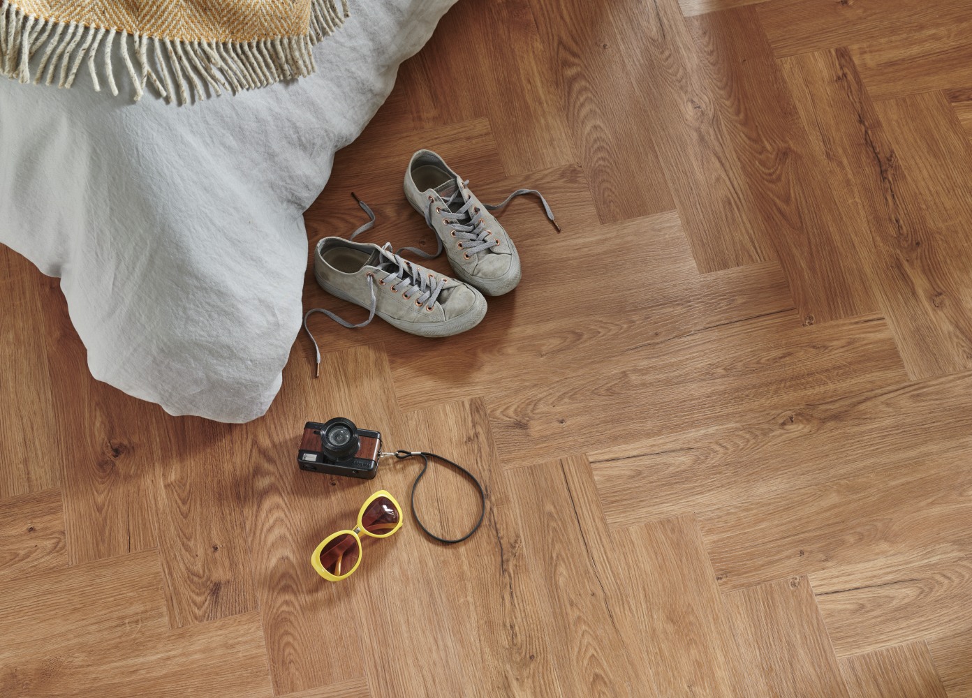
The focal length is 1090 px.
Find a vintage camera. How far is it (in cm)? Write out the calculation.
Position in the image: (339, 449)
Edge pixels: (300, 443), (379, 453)
Apparent span = sqrt((379 - 300)**2 + (453 - 443)**2) = 80 px
Actual span ~ 12.1 cm
Depth = focal length * actual span / apparent span = 1090 * 12.1 / 80 = 164.9 cm
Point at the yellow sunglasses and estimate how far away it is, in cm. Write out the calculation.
Position in the image: (349, 541)
Edge pixels: (318, 574), (394, 500)
Apparent span = sqrt((394 - 318)**2 + (574 - 500)**2) = 106 px
Actual span ~ 15.9 cm
Depth = focal length * actual span / apparent span = 1090 * 15.9 / 106 = 163.5 cm
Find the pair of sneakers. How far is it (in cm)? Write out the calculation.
Position in the image: (413, 280)
Edge pixels: (304, 317), (549, 206)
Apparent span = sqrt((549 - 304)**2 + (317 - 206)**2) = 269 px
Actual span ~ 43.5 cm
Depth = focal length * actual span / apparent span = 1090 * 43.5 / 269 = 176.3 cm
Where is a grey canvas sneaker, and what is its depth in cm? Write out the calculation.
Position in the image: (393, 290)
Edge pixels: (315, 262), (480, 319)
Apparent span = sqrt((480 - 315)**2 + (319 - 262)**2) = 175 px
Actual span ~ 27.9 cm
Depth = focal length * actual span / apparent span = 1090 * 27.9 / 175 = 173.8 cm
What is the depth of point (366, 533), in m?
1.632
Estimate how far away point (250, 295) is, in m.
1.556
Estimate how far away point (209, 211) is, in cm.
148.8
